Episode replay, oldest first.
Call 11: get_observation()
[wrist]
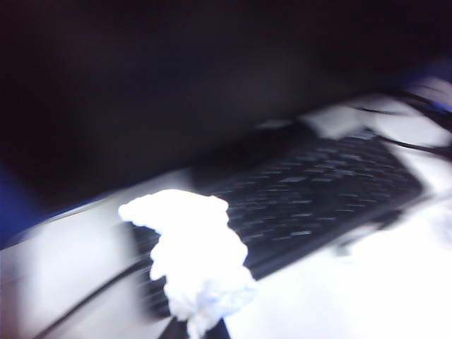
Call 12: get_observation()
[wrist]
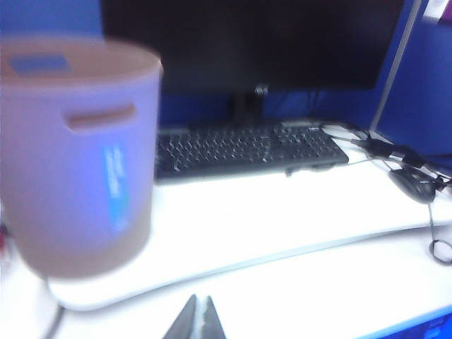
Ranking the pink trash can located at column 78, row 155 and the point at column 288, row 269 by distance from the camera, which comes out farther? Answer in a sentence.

As for the pink trash can located at column 78, row 155 and the point at column 288, row 269, the farther away is the point at column 288, row 269.

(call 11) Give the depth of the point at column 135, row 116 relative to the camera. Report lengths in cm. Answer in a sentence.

The depth at the point at column 135, row 116 is 34.5 cm.

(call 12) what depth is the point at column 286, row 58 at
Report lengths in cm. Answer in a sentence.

The range from the camera to the point at column 286, row 58 is 68.7 cm.

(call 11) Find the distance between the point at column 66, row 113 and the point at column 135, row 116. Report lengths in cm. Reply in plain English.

Straight-line distance, the point at column 66, row 113 to the point at column 135, row 116: 6.5 cm.

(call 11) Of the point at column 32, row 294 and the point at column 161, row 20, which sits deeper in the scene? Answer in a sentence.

Of the point at column 32, row 294 and the point at column 161, row 20, the more remote from the camera is the point at column 32, row 294.

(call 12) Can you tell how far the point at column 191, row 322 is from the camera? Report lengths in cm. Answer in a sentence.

The range from the camera to the point at column 191, row 322 is 8.1 cm.

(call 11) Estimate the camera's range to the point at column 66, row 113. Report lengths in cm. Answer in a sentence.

The camera sees the point at column 66, row 113 at a depth of 31.0 cm.

